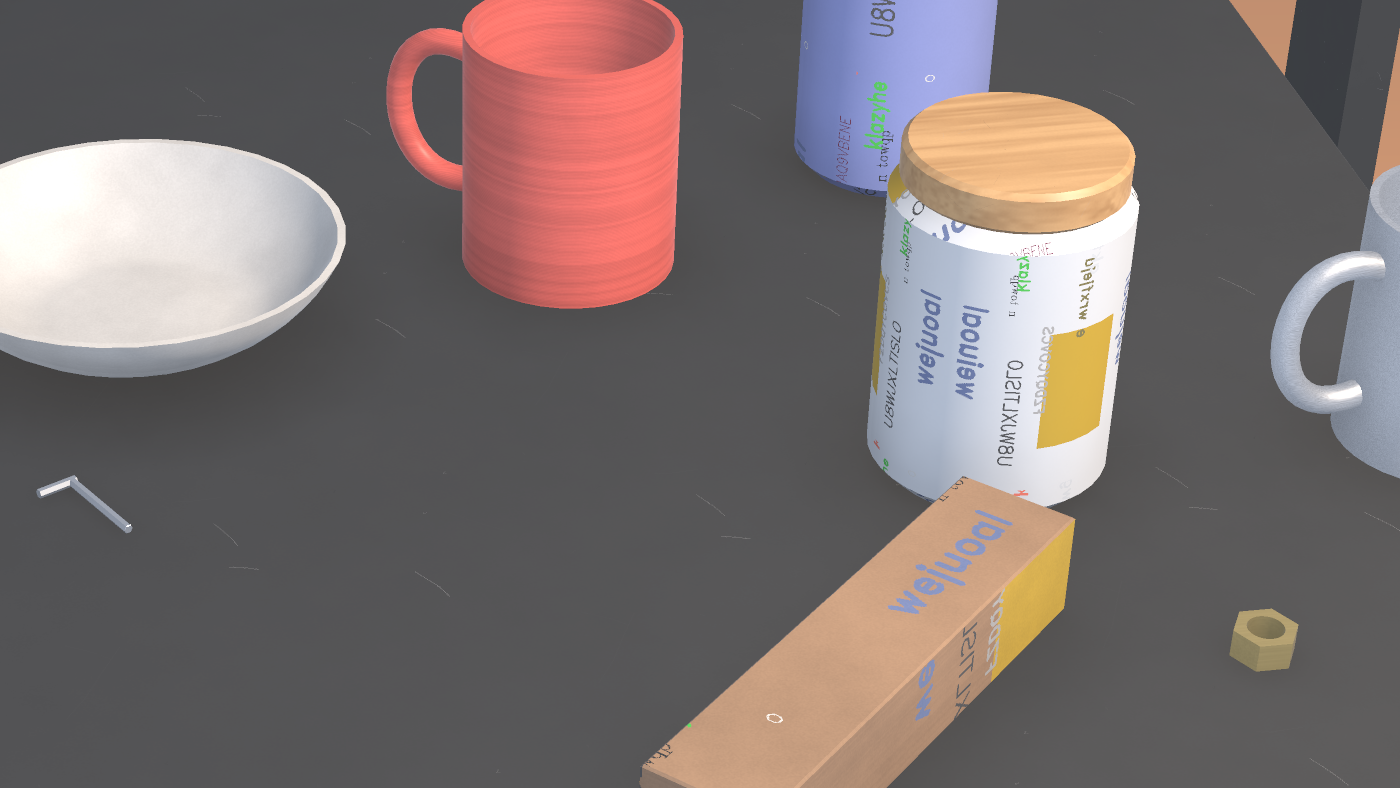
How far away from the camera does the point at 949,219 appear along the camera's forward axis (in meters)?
1.010

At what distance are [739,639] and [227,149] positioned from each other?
12.80 inches

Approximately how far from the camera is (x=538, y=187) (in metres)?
1.144

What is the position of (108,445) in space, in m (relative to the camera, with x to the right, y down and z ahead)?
(-0.206, 0.018, 1.077)

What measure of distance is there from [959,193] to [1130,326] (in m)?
0.196

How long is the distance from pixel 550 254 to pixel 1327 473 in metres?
0.296

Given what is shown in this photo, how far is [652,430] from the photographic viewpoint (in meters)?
1.100

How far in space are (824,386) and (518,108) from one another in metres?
0.151

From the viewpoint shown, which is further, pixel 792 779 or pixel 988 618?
pixel 988 618

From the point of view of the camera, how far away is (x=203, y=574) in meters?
1.014

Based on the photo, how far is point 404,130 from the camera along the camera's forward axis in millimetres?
1201

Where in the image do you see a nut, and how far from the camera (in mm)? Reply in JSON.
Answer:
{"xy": [1263, 640], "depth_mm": 990}

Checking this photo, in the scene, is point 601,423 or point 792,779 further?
point 601,423

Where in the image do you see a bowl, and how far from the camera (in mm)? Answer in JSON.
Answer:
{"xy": [156, 254], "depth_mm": 1183}

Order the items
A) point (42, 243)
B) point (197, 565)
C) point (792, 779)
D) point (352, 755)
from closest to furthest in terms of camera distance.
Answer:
1. point (792, 779)
2. point (352, 755)
3. point (197, 565)
4. point (42, 243)

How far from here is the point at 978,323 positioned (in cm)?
101.7

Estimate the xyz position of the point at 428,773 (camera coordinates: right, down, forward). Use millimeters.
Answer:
(-82, 114, 932)

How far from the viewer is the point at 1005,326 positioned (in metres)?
1.016

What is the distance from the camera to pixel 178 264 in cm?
117.8
